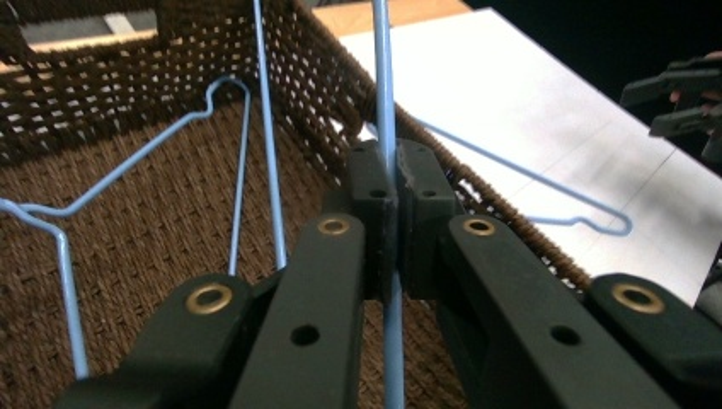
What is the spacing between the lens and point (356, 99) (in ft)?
0.88

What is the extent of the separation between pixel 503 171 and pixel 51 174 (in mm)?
414

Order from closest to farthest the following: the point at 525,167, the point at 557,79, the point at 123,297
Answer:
the point at 123,297
the point at 525,167
the point at 557,79

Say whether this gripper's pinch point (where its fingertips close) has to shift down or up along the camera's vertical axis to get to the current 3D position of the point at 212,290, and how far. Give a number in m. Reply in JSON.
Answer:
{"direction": "down", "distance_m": 0.020}

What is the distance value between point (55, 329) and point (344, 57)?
24.7cm

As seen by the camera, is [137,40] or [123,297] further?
[137,40]

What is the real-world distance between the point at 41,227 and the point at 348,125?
0.21m

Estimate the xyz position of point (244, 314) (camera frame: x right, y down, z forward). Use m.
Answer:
(-0.019, 0.018, 0.060)

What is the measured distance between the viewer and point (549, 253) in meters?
0.20

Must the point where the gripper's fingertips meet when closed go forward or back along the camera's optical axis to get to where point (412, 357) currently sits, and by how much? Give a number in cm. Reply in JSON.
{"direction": "forward", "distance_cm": 15.3}

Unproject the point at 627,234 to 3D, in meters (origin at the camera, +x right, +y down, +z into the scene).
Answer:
(0.303, 0.033, 0.417)

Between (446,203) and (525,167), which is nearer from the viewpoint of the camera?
(446,203)

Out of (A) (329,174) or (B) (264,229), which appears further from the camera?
(A) (329,174)

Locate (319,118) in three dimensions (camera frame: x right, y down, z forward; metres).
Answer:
(-0.035, -0.072, 0.310)

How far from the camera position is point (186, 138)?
315 millimetres

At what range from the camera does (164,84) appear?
31.4cm

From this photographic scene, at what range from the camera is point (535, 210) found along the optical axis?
39.7cm

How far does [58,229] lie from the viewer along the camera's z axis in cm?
23.9

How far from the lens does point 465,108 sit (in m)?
0.47

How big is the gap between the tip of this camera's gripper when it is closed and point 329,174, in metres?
0.22

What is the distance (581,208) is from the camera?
1.381ft

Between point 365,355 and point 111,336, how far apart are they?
0.16m

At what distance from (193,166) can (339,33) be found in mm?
331

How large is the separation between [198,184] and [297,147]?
0.10m

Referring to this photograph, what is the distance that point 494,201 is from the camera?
0.22 meters

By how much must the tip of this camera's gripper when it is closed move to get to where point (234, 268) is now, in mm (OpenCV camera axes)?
(-94, 49, 152)

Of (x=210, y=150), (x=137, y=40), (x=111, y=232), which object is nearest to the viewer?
(x=111, y=232)
